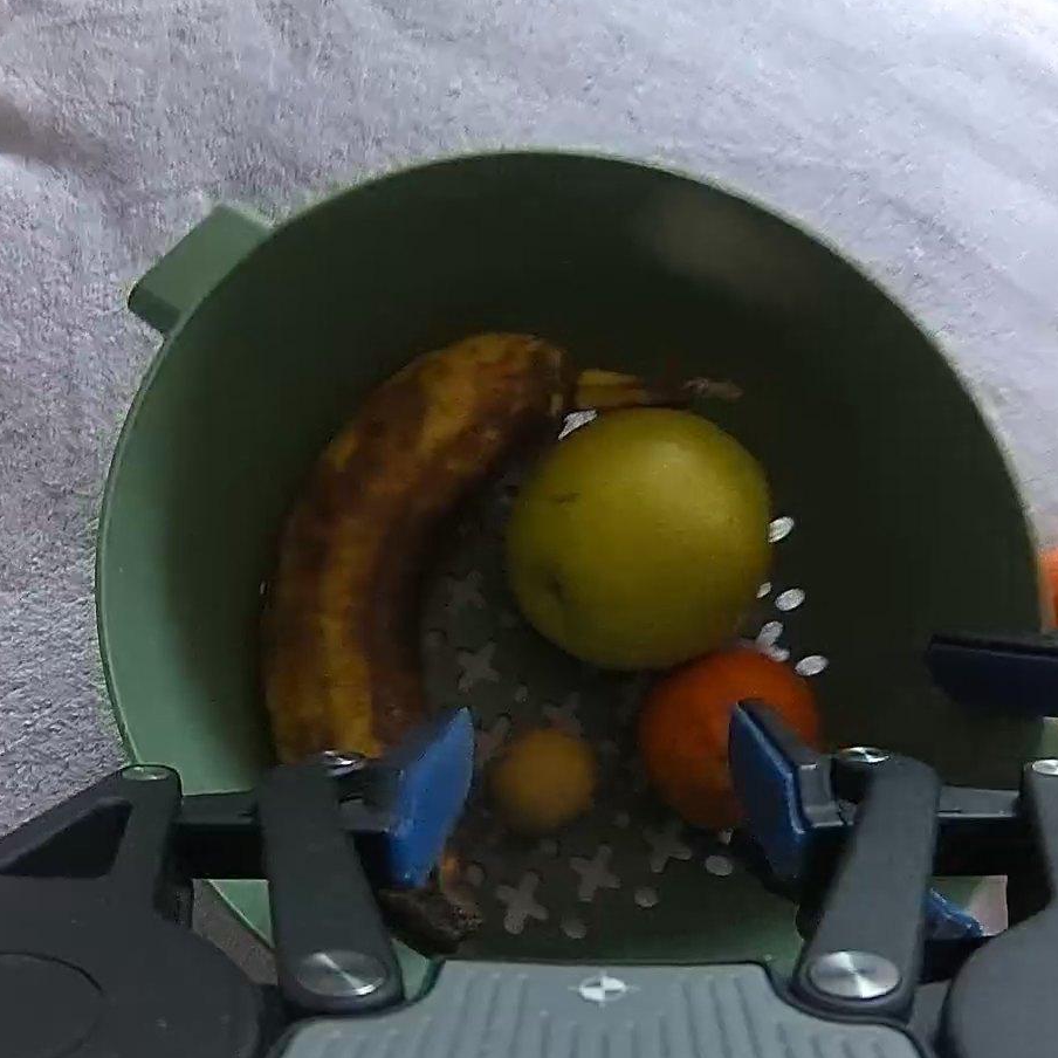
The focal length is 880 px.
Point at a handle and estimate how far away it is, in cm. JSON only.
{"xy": [193, 282], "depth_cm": 15.6}
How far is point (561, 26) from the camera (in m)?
0.332
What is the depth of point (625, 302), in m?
0.220
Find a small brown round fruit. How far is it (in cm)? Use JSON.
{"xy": [544, 776], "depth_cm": 20.2}
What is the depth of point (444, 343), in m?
0.218
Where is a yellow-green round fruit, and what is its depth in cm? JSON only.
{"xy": [638, 540], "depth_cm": 19.0}
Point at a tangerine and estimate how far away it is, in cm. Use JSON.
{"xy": [702, 727], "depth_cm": 19.7}
